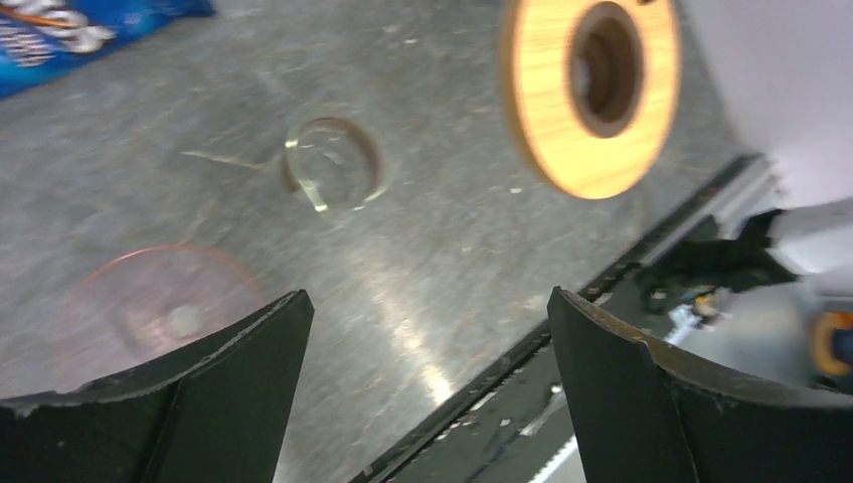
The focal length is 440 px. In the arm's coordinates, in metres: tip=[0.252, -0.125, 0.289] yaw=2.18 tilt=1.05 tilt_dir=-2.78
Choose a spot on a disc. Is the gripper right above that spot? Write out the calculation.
Disc: pixel (587, 49)
Where the gripper would land: (308, 295)
Offset right in the image ≈ 0.084 m
Offset up in the image ≈ 0.115 m
Image right, in the arm's axes = (cos(yaw), sin(yaw)) = (cos(2.18), sin(2.18)) = (-0.572, 0.820)
Image up, in the arm's axes = (-sin(yaw), cos(yaw)) = (-0.820, -0.572)
Move = offset right · image right + offset up · image up = 0.084 · (-0.572, 0.820) + 0.115 · (-0.820, -0.572) = (-0.142, 0.003) m
Goal = tip + move = (0.252, -0.125) + (-0.142, 0.003) = (0.110, -0.122) m
Distance to move = √((-0.142)² + 0.003²) = 0.142 m
Lined up (within 0.02 m)? 0.142 ≥ 0.02, so no
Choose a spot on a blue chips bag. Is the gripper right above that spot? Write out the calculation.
Blue chips bag: pixel (60, 34)
Where the gripper would land: (308, 295)
Offset right in the image ≈ -0.187 m
Offset up in the image ≈ 0.188 m
Image right, in the arm's axes = (cos(yaw), sin(yaw)) = (cos(2.18), sin(2.18)) = (-0.572, 0.820)
Image up, in the arm's axes = (-sin(yaw), cos(yaw)) = (-0.820, -0.572)
Move = offset right · image right + offset up · image up = -0.187 · (-0.572, 0.820) + 0.188 · (-0.820, -0.572) = (-0.047, -0.261) m
Goal = tip + move = (0.252, -0.125) + (-0.047, -0.261) = (0.205, -0.386) m
Distance to move = √((-0.047)² + (-0.261)²) = 0.265 m
Lined up (within 0.02 m)? 0.265 ≥ 0.02, so no
